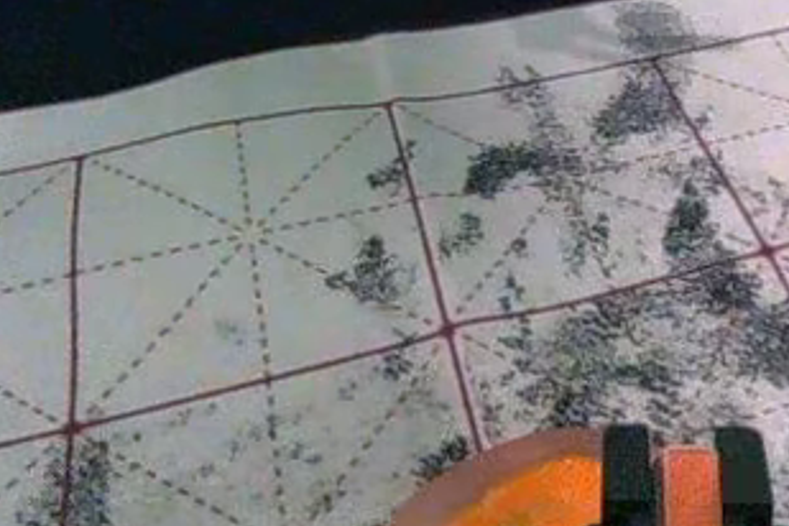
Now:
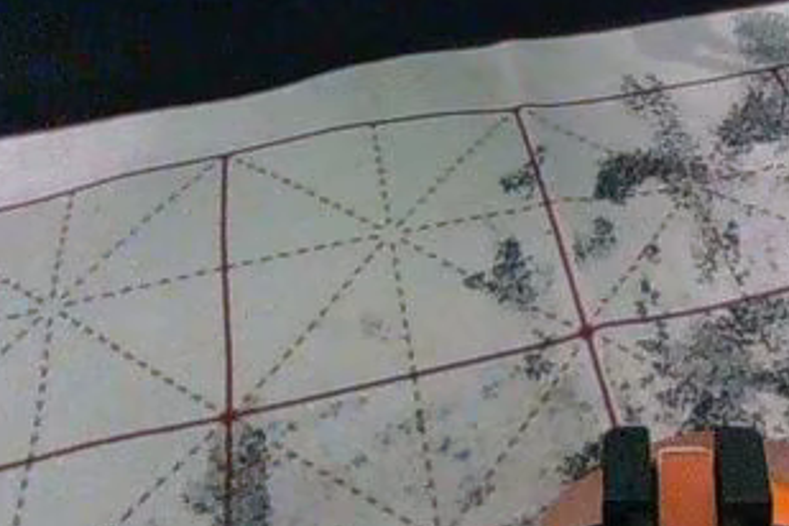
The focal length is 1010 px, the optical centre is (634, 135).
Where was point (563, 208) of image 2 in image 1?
[430, 204]
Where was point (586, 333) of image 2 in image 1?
[447, 331]
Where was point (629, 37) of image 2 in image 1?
[507, 28]
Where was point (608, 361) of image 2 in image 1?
[469, 359]
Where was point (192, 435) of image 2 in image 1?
[30, 449]
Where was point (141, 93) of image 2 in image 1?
out of view
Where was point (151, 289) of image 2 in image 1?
out of view
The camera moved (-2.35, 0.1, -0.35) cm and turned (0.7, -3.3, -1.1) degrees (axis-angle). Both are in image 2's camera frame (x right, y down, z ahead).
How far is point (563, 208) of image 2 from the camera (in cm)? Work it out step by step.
Same point in image 1: (430, 204)
Lens distortion: small
Without the rotation = (430, 204) rotated by (-0.7, 3.3, 1.1) degrees = (488, 212)
Parallax in x = 488 - 563 = -75 px
Pixels from centre = 488 - 634 = -146 px
Depth = (focal length * move right - pixels from centre * move ahead) / parallax = (1010 * (-2.35) - (-146) * (-0.35)) / (-75) = (-2373.5 - 51.1) / (-75) = -2424.6 / (-75) = 32.3 cm
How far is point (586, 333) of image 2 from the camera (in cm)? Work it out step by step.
Same point in image 1: (447, 331)
Lens distortion: small
Without the rotation = (447, 331) rotated by (-0.7, 3.3, 1.1) degrees = (502, 339)
Parallax in x = 502 - 586 = -84 px
Pixels from centre = 502 - 634 = -132 px
Depth = (focal length * move right - pixels from centre * move ahead) / parallax = (1010 * (-2.35) - (-132) * (-0.35)) / (-84) = (-2373.5 - 46.2) / (-84) = -2419.7 / (-84) = 28.8 cm
